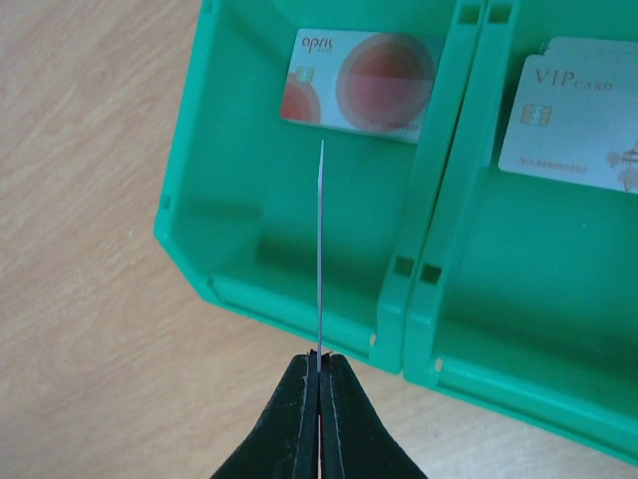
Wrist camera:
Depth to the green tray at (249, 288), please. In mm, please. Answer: 202
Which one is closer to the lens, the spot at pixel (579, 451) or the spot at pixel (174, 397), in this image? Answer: spot at pixel (579, 451)
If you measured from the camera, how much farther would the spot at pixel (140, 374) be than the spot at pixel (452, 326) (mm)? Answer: 88
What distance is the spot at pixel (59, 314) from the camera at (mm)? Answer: 322
